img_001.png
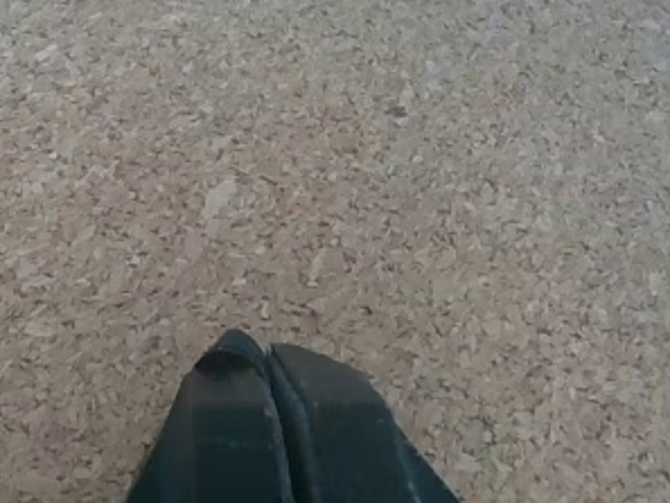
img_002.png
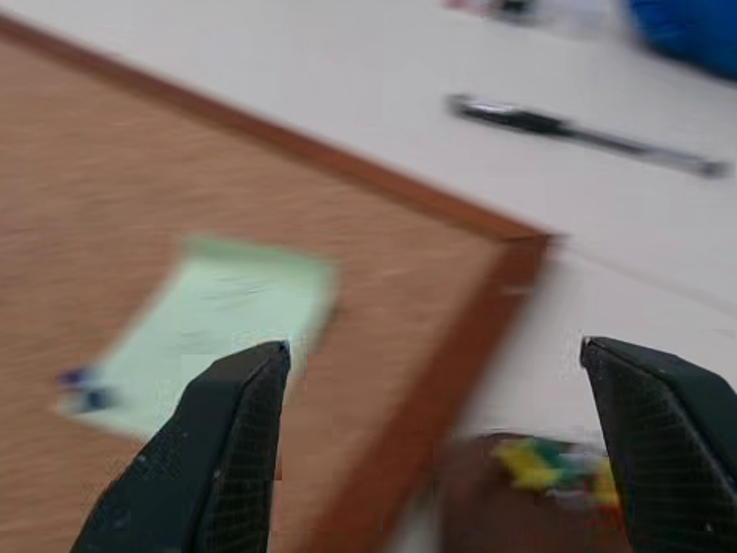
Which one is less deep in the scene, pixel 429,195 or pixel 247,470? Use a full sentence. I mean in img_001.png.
When pixel 429,195 and pixel 247,470 are compared by distance to the camera, the closer is pixel 247,470.
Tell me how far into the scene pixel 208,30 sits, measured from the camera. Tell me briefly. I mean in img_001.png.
The range from the camera to pixel 208,30 is 0.151 metres.
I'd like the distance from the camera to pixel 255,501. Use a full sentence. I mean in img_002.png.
Seen from the camera, pixel 255,501 lies at a depth of 0.077 metres.
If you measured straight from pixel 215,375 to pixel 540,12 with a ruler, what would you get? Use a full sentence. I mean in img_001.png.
Pixel 540,12 lies at a distance from pixel 215,375 of about 0.110 metres.
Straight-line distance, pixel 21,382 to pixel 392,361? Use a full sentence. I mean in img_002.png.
Taking depth into account, pixel 21,382 and pixel 392,361 are 0.104 metres apart.
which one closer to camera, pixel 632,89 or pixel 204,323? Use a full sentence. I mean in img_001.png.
Of pixel 632,89 and pixel 204,323, nearest the camera position is pixel 204,323.
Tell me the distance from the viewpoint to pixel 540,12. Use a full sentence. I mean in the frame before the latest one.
The estimated depth of pixel 540,12 from the camera is 0.172 metres.
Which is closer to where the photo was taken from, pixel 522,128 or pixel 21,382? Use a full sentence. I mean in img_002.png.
Measured from the camera, the closer of pixel 522,128 and pixel 21,382 is pixel 21,382.
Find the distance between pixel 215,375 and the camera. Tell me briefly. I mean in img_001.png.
The camera is separated from pixel 215,375 by 0.091 metres.
